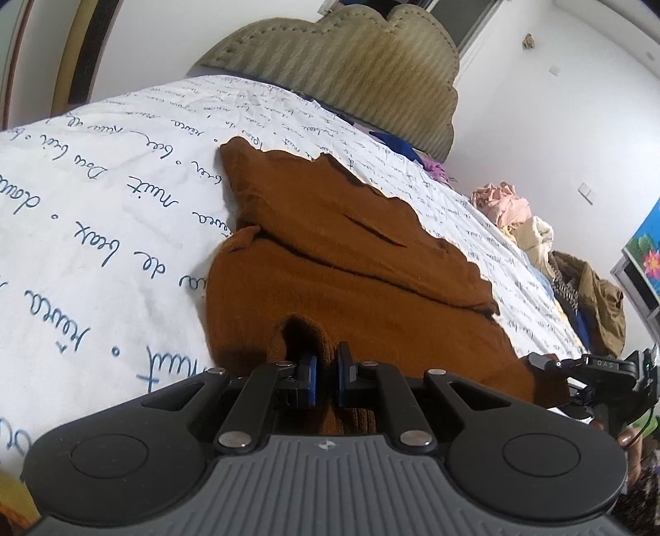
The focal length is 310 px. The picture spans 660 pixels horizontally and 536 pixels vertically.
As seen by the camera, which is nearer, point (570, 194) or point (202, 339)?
point (202, 339)

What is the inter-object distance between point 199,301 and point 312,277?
0.326 ft

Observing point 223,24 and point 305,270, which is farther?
point 223,24

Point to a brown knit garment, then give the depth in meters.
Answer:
(351, 256), 0.295 meters

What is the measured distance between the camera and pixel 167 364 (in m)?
0.132

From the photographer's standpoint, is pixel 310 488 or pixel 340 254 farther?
pixel 340 254

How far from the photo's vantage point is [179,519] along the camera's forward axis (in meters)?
0.035

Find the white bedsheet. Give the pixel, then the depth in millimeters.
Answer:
(103, 198), 170 millimeters

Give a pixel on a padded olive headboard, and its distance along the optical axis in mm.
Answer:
(351, 66), 1228 mm

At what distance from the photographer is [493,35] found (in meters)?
1.474

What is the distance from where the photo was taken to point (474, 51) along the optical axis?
1.535 m

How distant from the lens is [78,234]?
0.143m

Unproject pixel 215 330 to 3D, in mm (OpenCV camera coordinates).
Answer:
(-59, 29, 157)

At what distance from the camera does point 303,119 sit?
0.583 meters

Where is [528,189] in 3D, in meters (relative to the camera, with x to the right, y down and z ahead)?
(1.587, -0.682, 1.991)

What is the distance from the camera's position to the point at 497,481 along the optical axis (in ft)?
0.137

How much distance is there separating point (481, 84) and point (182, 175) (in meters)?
2.521

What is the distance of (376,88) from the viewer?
55.65 inches

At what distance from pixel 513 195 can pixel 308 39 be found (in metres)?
1.181

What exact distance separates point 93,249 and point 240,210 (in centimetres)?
13.1
